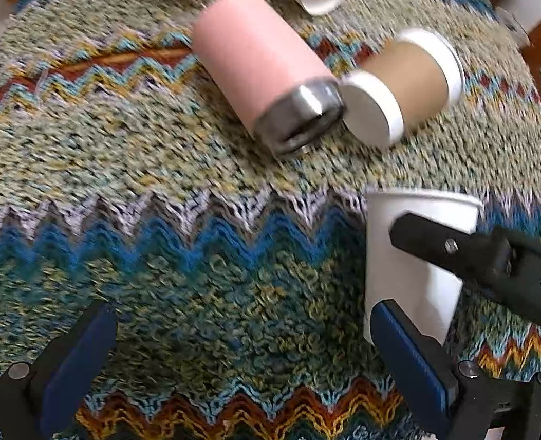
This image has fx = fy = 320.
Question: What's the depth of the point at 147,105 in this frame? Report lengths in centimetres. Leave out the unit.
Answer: 20.2

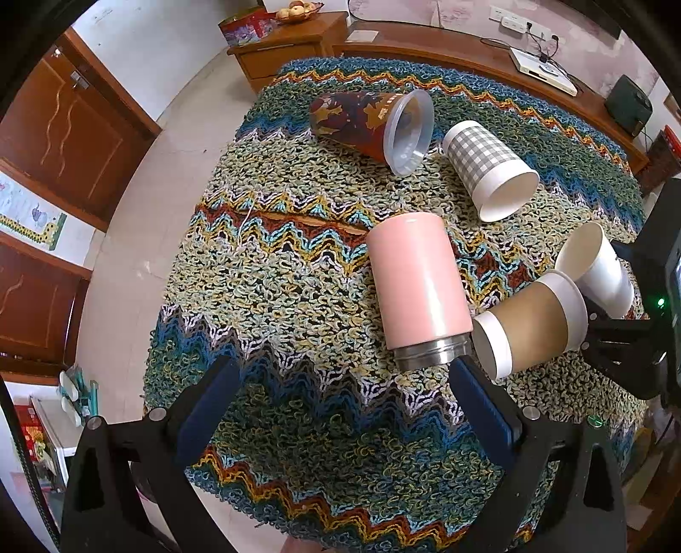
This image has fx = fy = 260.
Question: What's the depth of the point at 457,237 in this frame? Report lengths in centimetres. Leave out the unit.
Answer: 21.4

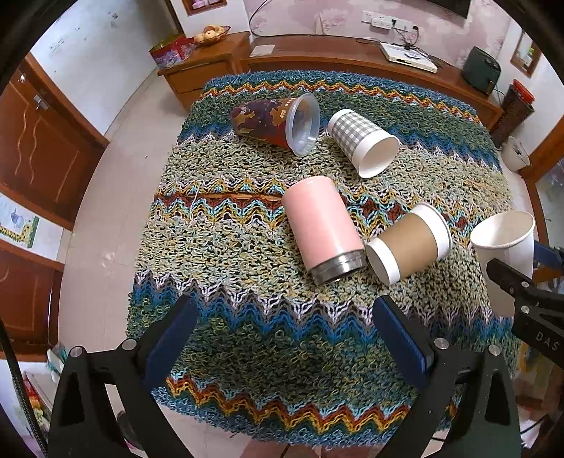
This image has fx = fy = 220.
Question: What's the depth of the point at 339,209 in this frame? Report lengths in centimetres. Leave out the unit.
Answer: 20.8

